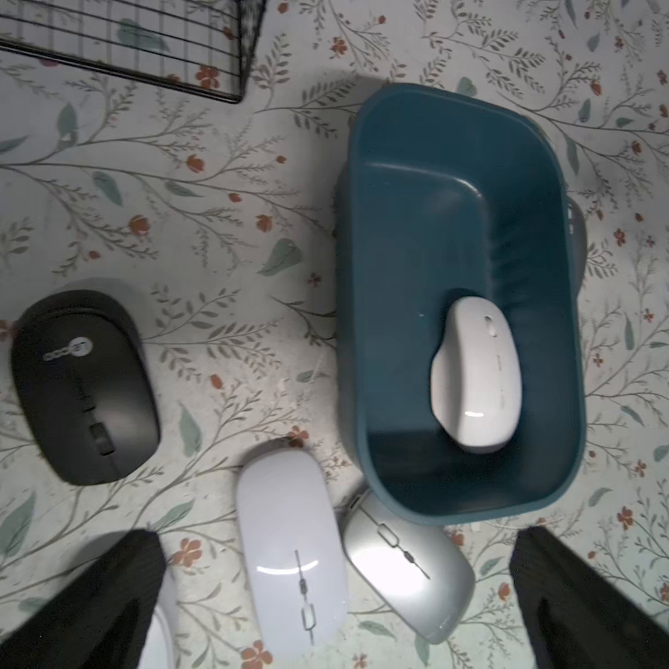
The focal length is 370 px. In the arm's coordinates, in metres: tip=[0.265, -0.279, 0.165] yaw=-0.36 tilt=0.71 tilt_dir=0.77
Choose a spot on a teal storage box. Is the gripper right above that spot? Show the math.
Teal storage box: pixel (450, 189)
Where the gripper would land: (251, 460)
Gap right in the picture ≈ 0.157 m
Gap up in the picture ≈ 0.191 m
Picture right, in the arm's axes = (cos(yaw), sin(yaw)) = (cos(-0.36), sin(-0.36)) = (0.936, -0.352)
Picture up, in the arm's axes = (-sin(yaw), cos(yaw)) = (0.352, 0.936)
Move = gap right × picture right + gap up × picture up = 0.157 × (0.936, -0.352) + 0.191 × (0.352, 0.936) = (0.214, 0.124) m
Goal = tip + move = (0.265, -0.279) + (0.214, 0.124) = (0.479, -0.155) m
Distance to move = √(0.214² + 0.124²) = 0.247 m
Lined up (within 0.02 m)? 0.247 ≥ 0.02, so no
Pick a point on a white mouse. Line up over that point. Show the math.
White mouse: pixel (475, 379)
Where the gripper would land: (251, 460)
Gap right in the picture ≈ 0.148 m
Gap up in the picture ≈ 0.045 m
Picture right, in the arm's axes = (cos(yaw), sin(yaw)) = (cos(-0.36), sin(-0.36)) = (0.936, -0.352)
Picture up, in the arm's axes = (-sin(yaw), cos(yaw)) = (0.352, 0.936)
Move = gap right × picture right + gap up × picture up = 0.148 × (0.936, -0.352) + 0.045 × (0.352, 0.936) = (0.154, -0.010) m
Goal = tip + move = (0.265, -0.279) + (0.154, -0.010) = (0.419, -0.289) m
Distance to move = √(0.154² + (-0.010)²) = 0.154 m
Lined up before the move (within 0.02 m)? 0.154 ≥ 0.02, so no
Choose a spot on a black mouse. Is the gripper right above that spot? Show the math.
Black mouse: pixel (82, 382)
Where the gripper would land: (251, 460)
Gap right in the picture ≈ -0.087 m
Gap up in the picture ≈ 0.043 m
Picture right, in the arm's axes = (cos(yaw), sin(yaw)) = (cos(-0.36), sin(-0.36)) = (0.936, -0.352)
Picture up, in the arm's axes = (-sin(yaw), cos(yaw)) = (0.352, 0.936)
Move = gap right × picture right + gap up × picture up = -0.087 × (0.936, -0.352) + 0.043 × (0.352, 0.936) = (-0.066, 0.071) m
Goal = tip + move = (0.265, -0.279) + (-0.066, 0.071) = (0.199, -0.208) m
Distance to move = √((-0.066)² + 0.071²) = 0.097 m
Lined up (within 0.02 m)? 0.097 ≥ 0.02, so no
